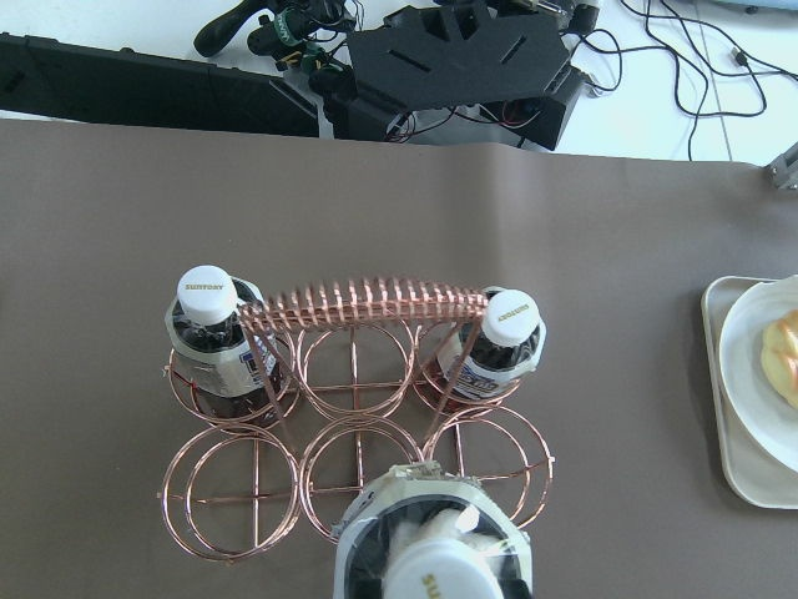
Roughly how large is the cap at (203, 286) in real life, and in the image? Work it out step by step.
True span ≈ 3.3 cm
Opposite edges: (195, 267), (218, 322)
Span in the image = √((218 - 195)² + (322 - 267)²) = 60 px
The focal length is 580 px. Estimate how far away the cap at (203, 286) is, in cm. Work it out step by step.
Distance = focal length · true span / span in the image = 580 · 3.3 / 60 = 31.9 cm
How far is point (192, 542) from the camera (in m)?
0.473
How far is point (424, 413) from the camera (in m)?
0.522
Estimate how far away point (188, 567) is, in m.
0.465
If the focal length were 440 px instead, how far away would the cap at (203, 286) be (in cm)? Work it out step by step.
Distance = focal length · true span / span in the image = 440 · 3.3 / 60 = 24.2 cm
